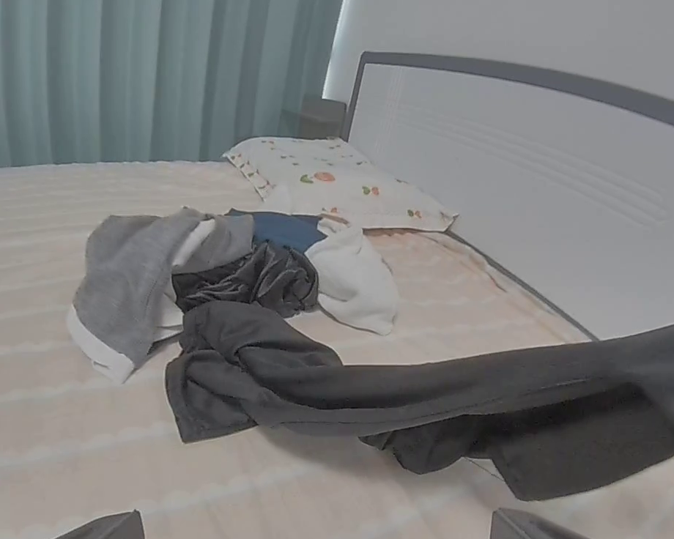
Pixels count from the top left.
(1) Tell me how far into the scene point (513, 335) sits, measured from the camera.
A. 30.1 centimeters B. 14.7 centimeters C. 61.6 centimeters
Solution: C
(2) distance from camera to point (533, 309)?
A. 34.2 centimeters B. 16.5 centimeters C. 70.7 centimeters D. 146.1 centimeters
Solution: C
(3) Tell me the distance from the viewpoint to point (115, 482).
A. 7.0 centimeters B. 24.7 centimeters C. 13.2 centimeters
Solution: B
